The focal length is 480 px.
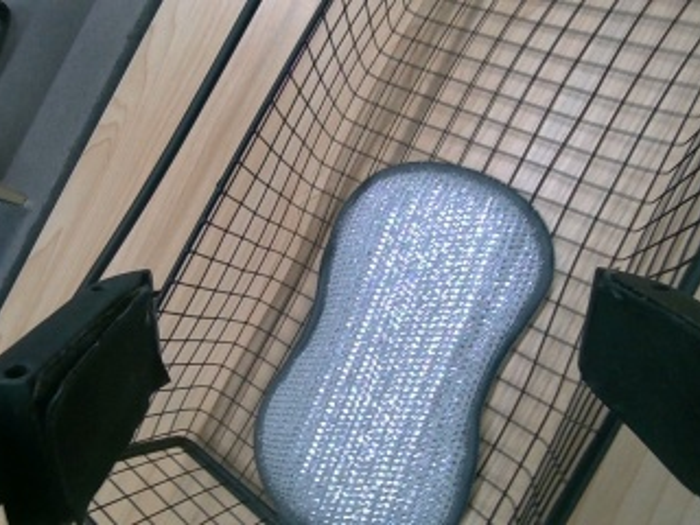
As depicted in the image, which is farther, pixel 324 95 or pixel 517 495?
pixel 324 95

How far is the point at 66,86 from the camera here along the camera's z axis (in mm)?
1090

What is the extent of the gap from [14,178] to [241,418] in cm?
118.0

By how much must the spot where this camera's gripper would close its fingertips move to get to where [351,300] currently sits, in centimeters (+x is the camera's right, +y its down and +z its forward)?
(-0.2, 1.0, 10.1)

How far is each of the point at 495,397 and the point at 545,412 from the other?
20 mm

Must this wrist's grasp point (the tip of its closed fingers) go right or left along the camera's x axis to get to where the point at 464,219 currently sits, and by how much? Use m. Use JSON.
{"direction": "right", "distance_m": 0.047}

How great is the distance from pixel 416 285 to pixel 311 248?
0.064 metres

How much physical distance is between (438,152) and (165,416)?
0.661 feet

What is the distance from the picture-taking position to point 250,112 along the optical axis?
10.67 inches

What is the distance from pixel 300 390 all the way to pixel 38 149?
1.180 meters

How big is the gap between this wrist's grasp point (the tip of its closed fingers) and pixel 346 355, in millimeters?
103

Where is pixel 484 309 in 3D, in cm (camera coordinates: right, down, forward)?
(5.4, 1.9, 19.8)

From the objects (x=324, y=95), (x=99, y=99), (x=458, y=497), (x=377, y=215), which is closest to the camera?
(x=458, y=497)

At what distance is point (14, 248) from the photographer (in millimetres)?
1094

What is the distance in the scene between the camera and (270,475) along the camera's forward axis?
0.710ft

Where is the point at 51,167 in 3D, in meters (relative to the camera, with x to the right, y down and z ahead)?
(-0.701, -0.224, 1.063)

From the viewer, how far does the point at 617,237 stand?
0.202m

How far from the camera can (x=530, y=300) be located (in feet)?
0.643

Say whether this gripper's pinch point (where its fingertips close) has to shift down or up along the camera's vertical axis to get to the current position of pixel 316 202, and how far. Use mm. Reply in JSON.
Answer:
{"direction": "up", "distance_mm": 39}

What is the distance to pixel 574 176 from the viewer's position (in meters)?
0.212

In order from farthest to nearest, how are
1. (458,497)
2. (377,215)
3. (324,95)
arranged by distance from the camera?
(324,95) → (377,215) → (458,497)

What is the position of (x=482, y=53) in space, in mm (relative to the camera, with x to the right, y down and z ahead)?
(64, -102, 235)

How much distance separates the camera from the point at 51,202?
1069 mm

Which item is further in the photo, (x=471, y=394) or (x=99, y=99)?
(x=99, y=99)

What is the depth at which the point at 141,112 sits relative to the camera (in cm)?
30.2

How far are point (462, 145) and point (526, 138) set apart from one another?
28mm

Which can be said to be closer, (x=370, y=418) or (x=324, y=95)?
(x=370, y=418)
